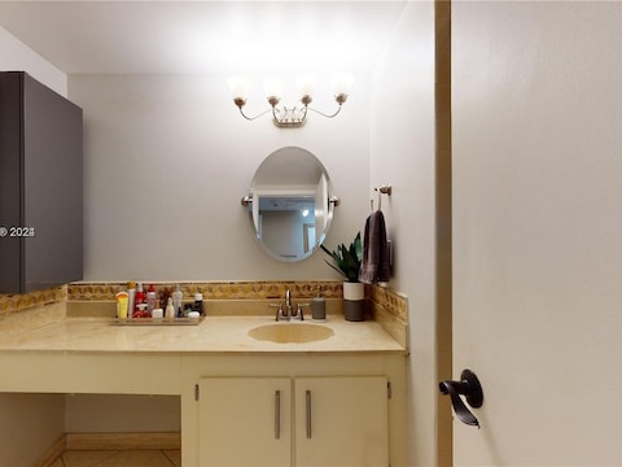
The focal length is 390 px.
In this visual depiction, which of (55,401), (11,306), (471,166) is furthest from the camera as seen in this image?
(55,401)

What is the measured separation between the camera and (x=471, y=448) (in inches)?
26.9

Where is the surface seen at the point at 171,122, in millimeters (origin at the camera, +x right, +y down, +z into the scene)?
(-793, -628, 2145)

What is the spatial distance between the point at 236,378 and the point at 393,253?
0.87m

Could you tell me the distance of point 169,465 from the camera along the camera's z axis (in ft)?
6.44

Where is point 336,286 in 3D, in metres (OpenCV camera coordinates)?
(0.14, 0.29, 2.20)

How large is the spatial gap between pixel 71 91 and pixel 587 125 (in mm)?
2442

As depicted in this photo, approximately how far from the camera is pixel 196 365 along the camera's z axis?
4.93ft

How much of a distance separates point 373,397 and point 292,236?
3.14ft

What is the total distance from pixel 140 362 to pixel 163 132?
1.27 metres

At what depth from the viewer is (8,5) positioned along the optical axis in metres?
1.47

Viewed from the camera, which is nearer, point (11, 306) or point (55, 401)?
point (11, 306)

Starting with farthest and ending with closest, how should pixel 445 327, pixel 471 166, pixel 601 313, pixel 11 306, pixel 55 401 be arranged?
1. pixel 55 401
2. pixel 11 306
3. pixel 445 327
4. pixel 471 166
5. pixel 601 313

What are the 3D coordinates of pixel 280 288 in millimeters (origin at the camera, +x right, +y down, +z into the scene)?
(-176, 310, 2173)

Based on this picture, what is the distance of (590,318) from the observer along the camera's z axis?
42 centimetres

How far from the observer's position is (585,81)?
1.41ft

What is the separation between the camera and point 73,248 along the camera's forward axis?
1935mm

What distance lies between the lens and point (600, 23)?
0.41 metres

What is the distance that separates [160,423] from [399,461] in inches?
52.2

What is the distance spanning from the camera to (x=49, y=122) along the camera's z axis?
5.66 feet

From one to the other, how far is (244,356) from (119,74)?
1.71 meters

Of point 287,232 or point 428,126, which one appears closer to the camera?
point 428,126
